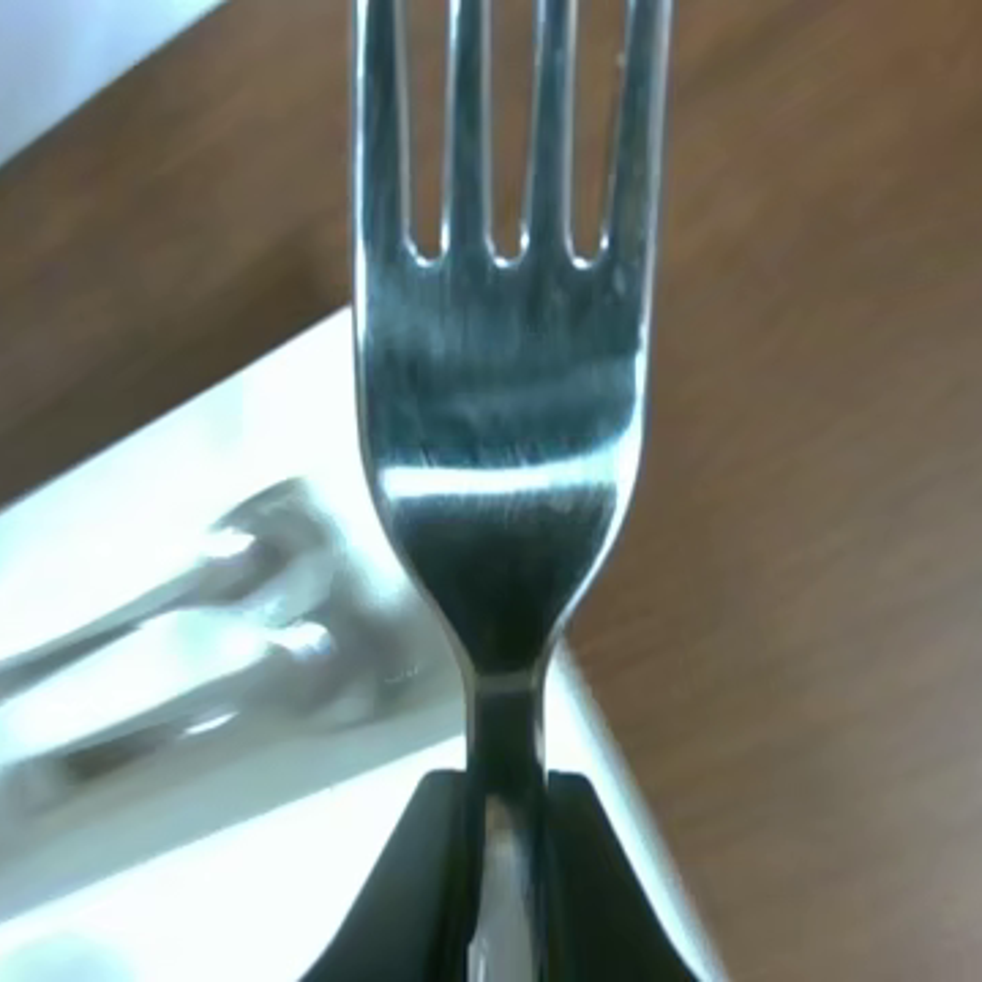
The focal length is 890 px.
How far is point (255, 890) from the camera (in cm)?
31.5
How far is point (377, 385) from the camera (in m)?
0.085
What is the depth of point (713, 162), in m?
0.255
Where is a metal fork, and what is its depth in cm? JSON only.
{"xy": [500, 339], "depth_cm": 8.4}
